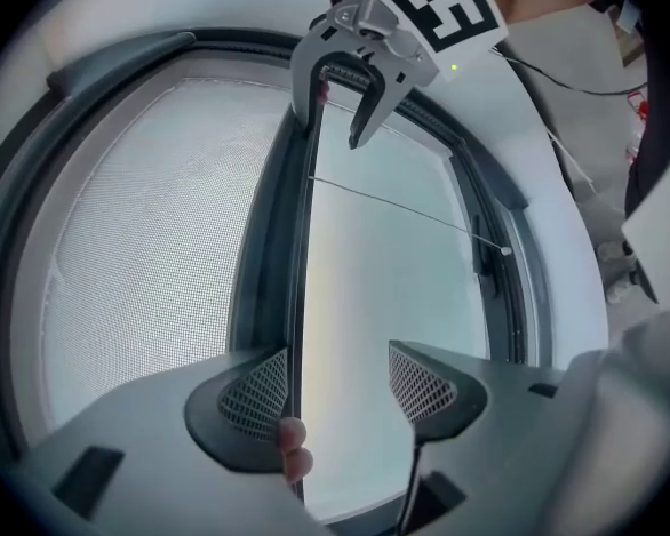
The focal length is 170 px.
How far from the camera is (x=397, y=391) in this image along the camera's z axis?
10.3 cm

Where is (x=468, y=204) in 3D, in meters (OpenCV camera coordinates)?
(0.346, -0.166, 0.365)

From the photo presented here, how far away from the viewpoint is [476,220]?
0.295 m

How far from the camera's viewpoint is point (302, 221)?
0.132 m

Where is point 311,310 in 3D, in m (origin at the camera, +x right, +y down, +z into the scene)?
(-0.025, 0.045, 0.182)

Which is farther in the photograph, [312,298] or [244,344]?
[312,298]

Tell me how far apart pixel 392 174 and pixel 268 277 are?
0.317 m

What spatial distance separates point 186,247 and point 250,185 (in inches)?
4.18

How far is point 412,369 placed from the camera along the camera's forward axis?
9.0 centimetres

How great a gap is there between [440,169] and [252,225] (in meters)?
0.525

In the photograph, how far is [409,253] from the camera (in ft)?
0.860

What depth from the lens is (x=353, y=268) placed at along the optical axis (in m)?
0.216

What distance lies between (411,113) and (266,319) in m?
0.526

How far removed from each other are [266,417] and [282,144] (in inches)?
8.36

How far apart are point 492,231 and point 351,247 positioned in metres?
0.353

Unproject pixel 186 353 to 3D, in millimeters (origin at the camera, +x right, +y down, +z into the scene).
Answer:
(-139, 81, 124)

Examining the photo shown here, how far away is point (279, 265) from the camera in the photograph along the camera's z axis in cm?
12.0

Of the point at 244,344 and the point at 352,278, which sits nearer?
the point at 244,344

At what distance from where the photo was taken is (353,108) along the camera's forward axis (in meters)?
0.324

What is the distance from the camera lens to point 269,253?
0.118 meters

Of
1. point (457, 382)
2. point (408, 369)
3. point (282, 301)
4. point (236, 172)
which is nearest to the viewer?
point (457, 382)

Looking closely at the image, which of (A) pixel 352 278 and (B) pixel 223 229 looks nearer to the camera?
(B) pixel 223 229

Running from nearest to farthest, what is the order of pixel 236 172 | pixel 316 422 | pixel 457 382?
1. pixel 457 382
2. pixel 316 422
3. pixel 236 172
